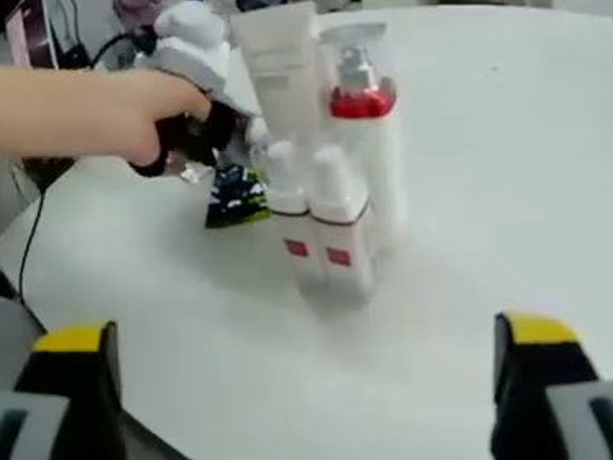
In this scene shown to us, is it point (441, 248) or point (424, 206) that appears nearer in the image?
point (441, 248)

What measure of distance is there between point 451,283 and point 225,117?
21.5 cm

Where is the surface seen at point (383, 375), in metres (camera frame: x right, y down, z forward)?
(0.047, 0.091, 0.197)

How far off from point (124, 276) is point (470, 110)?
44.0 cm

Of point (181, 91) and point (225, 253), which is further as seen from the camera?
point (225, 253)

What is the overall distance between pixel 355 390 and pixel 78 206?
18.30 inches

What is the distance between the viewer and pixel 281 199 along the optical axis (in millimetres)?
195

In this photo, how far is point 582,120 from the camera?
0.31 m

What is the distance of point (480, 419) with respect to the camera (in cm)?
15.7

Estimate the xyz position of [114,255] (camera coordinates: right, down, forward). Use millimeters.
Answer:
(-210, 36, 337)

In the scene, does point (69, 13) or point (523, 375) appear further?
point (69, 13)

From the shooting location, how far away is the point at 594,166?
256 millimetres

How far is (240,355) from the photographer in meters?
0.23

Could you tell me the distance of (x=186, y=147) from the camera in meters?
0.28

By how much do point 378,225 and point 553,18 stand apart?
2.915 feet

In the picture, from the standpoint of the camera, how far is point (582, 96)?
34.3cm

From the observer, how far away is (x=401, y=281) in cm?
24.3

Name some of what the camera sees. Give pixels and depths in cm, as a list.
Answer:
- tall white tube [285,81]: 19.6 cm
- red collar [364,102]: 18.2 cm
